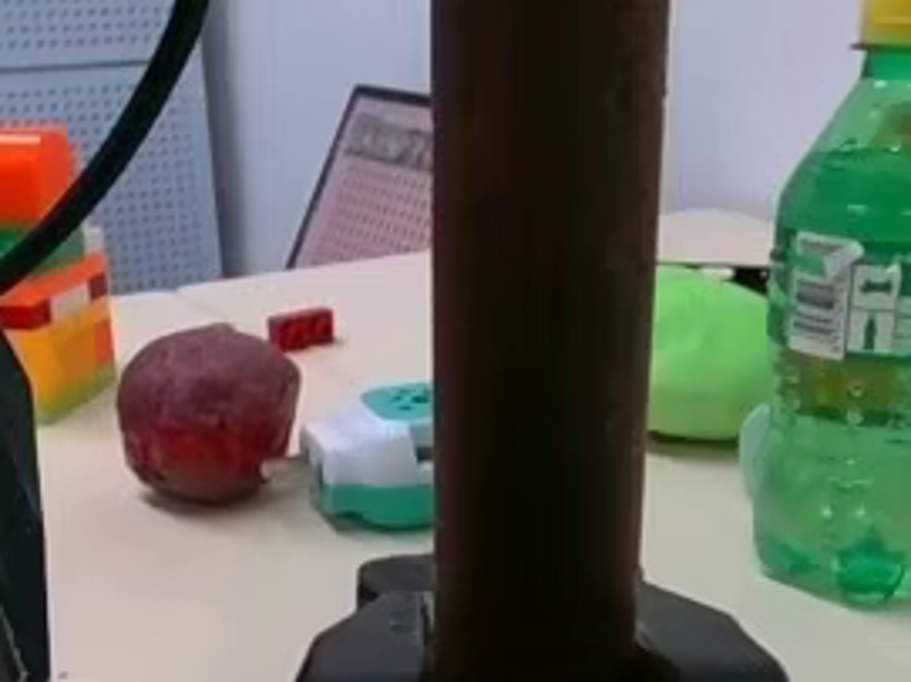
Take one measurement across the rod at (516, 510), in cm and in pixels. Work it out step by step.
Physical span ≈ 1.2 cm
Edge pixels: (438, 510), (640, 510)
Span in pixels = 640 - 438 = 202 px
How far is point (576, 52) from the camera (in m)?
0.07
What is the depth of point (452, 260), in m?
0.07
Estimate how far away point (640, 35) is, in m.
0.07
